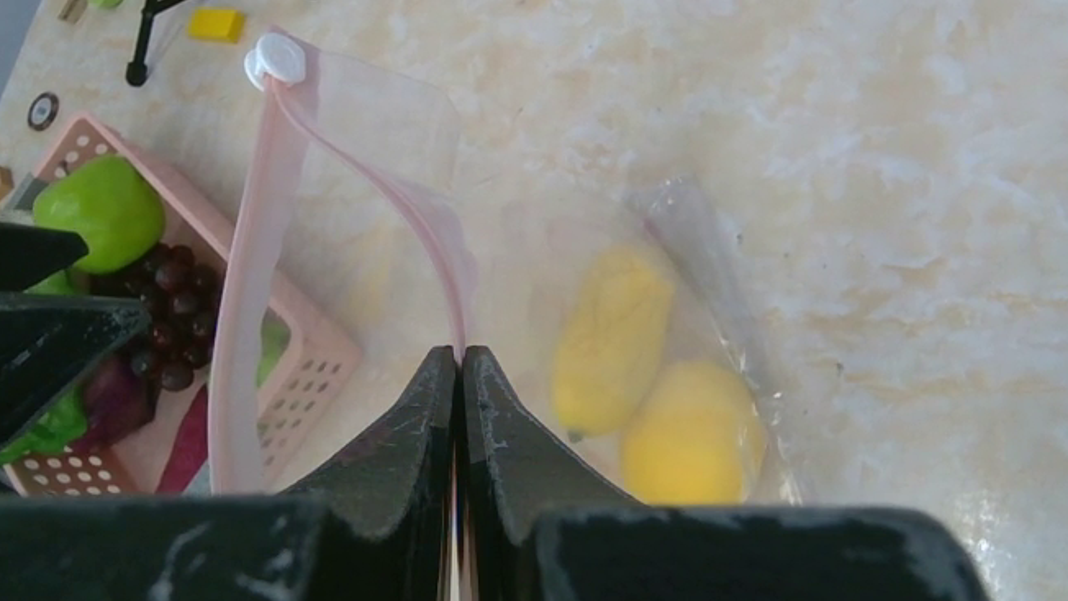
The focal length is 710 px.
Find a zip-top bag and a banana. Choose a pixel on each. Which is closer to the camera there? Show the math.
Zip-top bag: at (523, 223), depth ≈ 44.4 cm
Banana: at (610, 338), depth ≈ 33.6 cm
Comparison: 33.6 < 44.4
Closer to the camera: banana
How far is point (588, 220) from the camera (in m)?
0.427
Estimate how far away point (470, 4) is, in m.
0.502
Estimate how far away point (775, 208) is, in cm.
38.6
